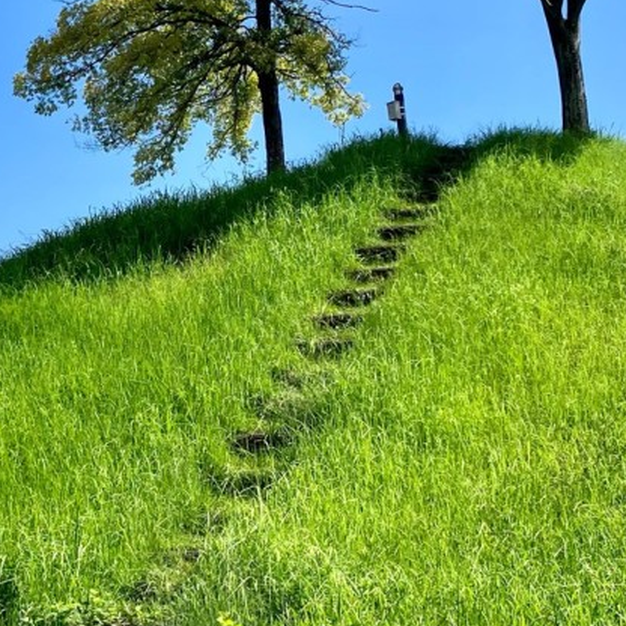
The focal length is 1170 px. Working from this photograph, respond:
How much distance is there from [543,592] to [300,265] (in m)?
7.65

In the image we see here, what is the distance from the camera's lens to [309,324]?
13408 mm

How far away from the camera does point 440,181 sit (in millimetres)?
18786

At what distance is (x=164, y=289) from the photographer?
14.2 meters

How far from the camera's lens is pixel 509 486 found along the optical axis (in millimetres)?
9330

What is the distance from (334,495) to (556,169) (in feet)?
34.7

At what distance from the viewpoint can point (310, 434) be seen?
35.0ft

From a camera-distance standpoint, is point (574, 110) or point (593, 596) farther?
point (574, 110)

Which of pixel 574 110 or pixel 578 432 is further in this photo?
pixel 574 110

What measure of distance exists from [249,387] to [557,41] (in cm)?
1257

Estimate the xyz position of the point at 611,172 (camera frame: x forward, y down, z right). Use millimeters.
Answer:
(18551, -2210, 4610)

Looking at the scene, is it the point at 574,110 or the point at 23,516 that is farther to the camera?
the point at 574,110

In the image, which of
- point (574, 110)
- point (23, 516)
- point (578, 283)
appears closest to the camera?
point (23, 516)

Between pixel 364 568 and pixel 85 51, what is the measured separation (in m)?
17.7

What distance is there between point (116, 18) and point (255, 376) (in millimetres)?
13342

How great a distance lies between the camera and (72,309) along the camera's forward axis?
13920 millimetres

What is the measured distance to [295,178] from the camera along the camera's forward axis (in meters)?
18.3

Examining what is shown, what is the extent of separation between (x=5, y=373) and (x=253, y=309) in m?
2.95

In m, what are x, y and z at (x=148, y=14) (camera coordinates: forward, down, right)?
(23.14, -6.06, -3.34)

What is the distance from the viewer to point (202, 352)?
12.4 metres

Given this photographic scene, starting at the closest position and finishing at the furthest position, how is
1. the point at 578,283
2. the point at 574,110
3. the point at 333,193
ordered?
the point at 578,283, the point at 333,193, the point at 574,110

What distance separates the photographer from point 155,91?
23568 mm

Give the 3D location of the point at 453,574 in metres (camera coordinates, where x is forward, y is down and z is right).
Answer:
(7.86, 1.70, 0.90)
